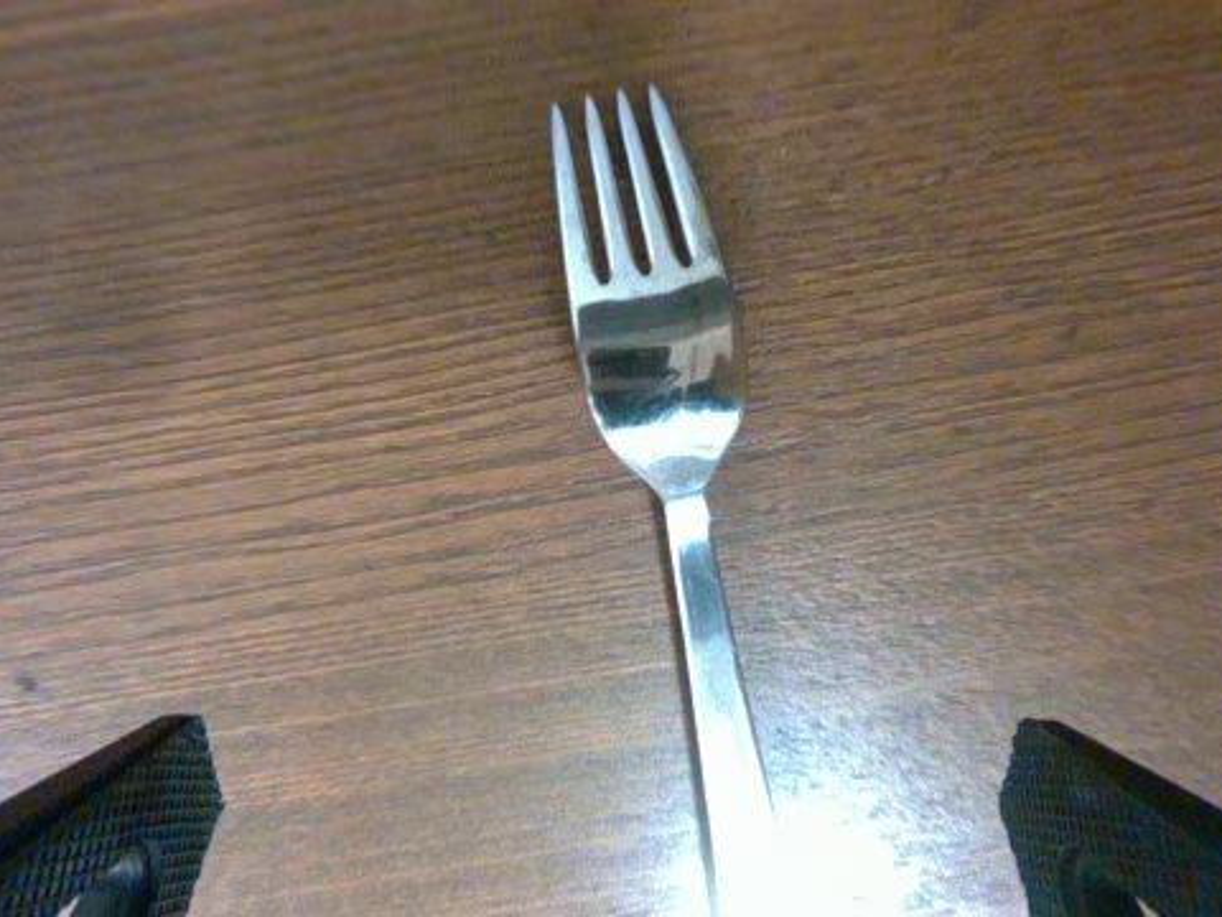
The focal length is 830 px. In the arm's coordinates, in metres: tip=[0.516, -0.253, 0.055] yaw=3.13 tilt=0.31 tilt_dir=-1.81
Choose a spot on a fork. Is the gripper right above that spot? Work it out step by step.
Fork: at (655, 329)
Going straight down, the gripper lands at: (578, 602)
Error right in the image ≈ 0.010 m
Error up in the image ≈ 0.049 m
Image right, in the arm's axes = (cos(yaw), sin(yaw)) = (cos(3.13), sin(3.13)) = (-1.000, 0.012)
Image up, in the arm's axes = (-sin(yaw), cos(yaw)) = (-0.012, -1.000)
Move = error right * image right + error up * image up = 0.010 * (-1.000, 0.012) + 0.049 * (-0.012, -1.000) = (-0.011, -0.049) m
New position = tip + move = (0.516, -0.253) + (-0.011, -0.049) = (0.505, -0.302) m
Distance to move = sqrt((-0.011)^2 + (-0.049)^2) = 0.050 m
Lined up (within 0.02 m)? 0.050 >= 0.02, so no
